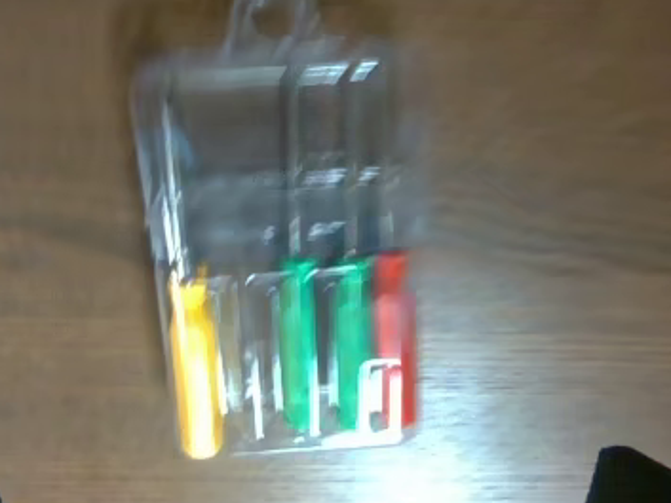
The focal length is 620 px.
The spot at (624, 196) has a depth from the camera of 19.2 centimetres.
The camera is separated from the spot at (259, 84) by 16.5 centimetres.
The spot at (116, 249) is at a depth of 17.3 centimetres.
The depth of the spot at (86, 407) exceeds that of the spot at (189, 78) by 2.5 centimetres.
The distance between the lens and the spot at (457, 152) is 18.0 centimetres.
